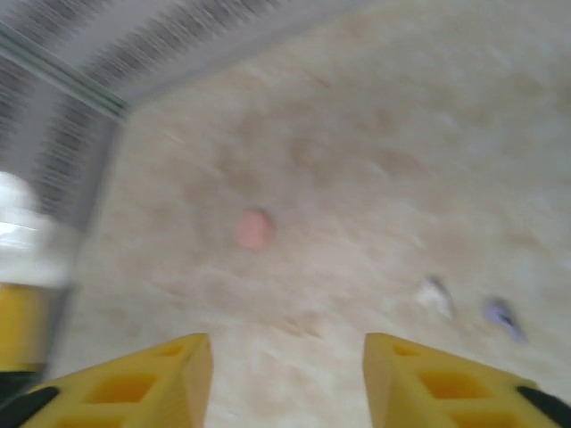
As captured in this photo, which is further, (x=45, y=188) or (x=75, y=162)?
(x=75, y=162)

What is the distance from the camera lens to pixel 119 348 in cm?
53.3

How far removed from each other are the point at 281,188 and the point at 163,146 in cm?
30.9

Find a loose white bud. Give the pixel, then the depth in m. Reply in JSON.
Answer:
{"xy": [435, 297], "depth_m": 0.308}

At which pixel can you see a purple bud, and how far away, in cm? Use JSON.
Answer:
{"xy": [502, 314], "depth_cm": 27.5}

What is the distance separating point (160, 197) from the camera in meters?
0.601

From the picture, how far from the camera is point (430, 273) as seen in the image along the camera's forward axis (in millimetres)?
317

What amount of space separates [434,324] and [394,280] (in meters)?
0.051

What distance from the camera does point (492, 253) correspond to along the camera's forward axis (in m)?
0.294

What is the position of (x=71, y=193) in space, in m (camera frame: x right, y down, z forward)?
(-0.457, -0.053, 0.743)

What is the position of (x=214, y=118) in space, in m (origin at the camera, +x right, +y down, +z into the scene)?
(-0.119, -0.166, 0.585)

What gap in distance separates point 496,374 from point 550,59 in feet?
1.200

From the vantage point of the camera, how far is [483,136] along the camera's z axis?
1.082 feet

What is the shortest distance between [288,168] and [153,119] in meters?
0.395

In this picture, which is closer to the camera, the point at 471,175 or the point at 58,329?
the point at 471,175

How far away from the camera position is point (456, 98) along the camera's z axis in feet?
1.172

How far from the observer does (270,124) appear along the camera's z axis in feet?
1.646

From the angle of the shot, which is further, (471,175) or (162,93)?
(162,93)

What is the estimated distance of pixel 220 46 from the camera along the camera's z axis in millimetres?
629
